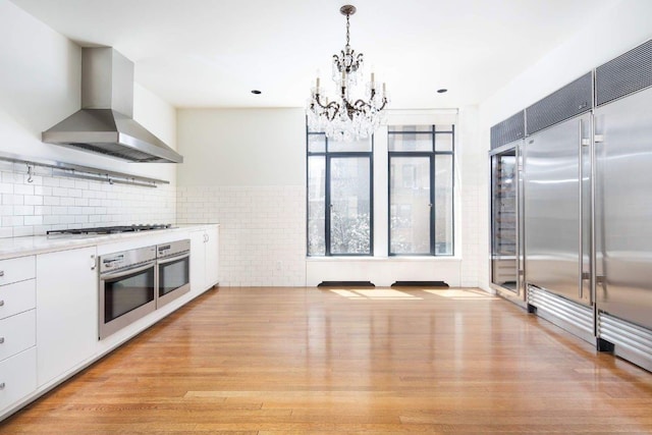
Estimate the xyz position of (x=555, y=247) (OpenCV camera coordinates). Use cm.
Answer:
(218, 28, 333)

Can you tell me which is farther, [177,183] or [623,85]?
[177,183]

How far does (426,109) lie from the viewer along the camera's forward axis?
5.47 m

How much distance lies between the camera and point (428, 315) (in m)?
3.84

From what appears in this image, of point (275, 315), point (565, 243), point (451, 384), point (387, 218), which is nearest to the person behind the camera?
point (451, 384)

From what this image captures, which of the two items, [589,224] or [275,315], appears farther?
[275,315]

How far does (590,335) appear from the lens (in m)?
2.97

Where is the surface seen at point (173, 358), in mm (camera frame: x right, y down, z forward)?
(-1186, 1094, 2729)

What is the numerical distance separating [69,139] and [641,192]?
4.36m

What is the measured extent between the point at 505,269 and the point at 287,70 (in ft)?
11.8

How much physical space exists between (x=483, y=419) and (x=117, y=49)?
14.2 ft

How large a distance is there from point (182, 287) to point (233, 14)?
2.89m

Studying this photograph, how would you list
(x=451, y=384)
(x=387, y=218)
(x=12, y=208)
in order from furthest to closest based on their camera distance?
1. (x=387, y=218)
2. (x=12, y=208)
3. (x=451, y=384)

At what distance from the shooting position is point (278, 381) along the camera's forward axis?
2.32 metres

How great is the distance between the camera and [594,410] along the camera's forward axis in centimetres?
198

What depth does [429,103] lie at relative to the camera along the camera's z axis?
5.22 m

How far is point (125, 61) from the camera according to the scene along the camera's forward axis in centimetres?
362

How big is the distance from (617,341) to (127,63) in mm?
5061

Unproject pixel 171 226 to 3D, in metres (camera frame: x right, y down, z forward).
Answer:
(-1.90, 0.11, 4.31)

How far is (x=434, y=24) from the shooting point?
3.07 m

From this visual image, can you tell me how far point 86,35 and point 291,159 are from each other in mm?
2904

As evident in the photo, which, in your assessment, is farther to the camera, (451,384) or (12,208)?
(12,208)

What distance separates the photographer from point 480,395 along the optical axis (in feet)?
6.97
